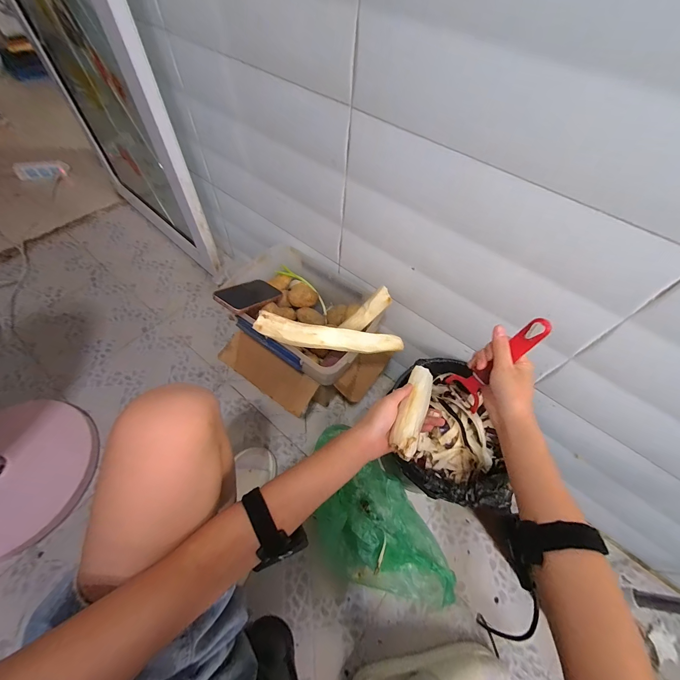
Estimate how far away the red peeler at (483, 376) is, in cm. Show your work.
Edge pixels: (466, 390), (547, 320)
Physical size ≈ 14.6 cm
Size in pixels = √((547 - 466)² + (390 - 320)²) = 107 px
Focal length ≈ 310 px
Depth = focal length × physical size / size in pixels = 310 × 14.6 / 107 = 42.3 cm
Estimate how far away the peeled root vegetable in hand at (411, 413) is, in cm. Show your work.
Edge pixels: (425, 367), (399, 455)
Physical size ≈ 13.8 cm
Size in pixels = √((425 - 399)² + (455 - 367)²) = 92 px
Depth = focal length × physical size / size in pixels = 310 × 13.8 / 92 = 46.5 cm
